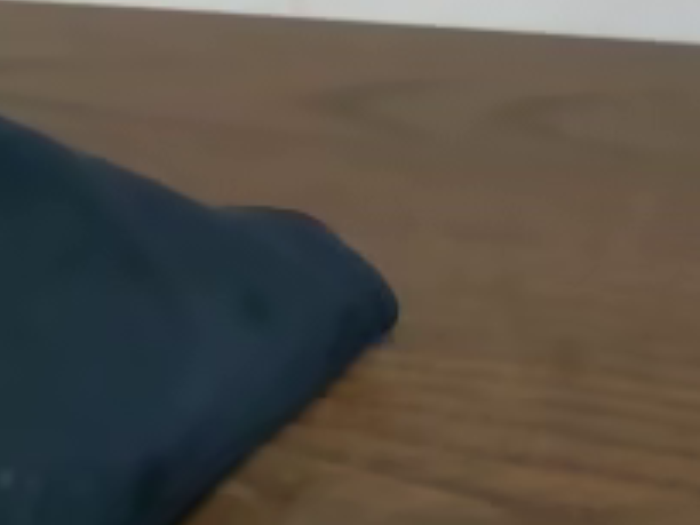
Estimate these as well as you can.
1. For this image, determine the depth of the spot at column 403, row 77. Answer in a sentence.
In this image, the depth of the spot at column 403, row 77 is roughly 565 mm.
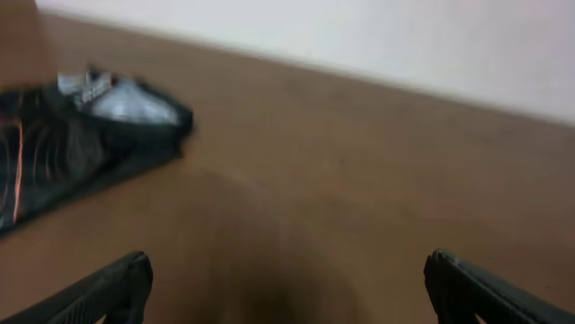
2. For this image, determine the depth of the spot at column 388, row 119. Answer in a sentence.
In this image, the depth of the spot at column 388, row 119 is roughly 477 mm.
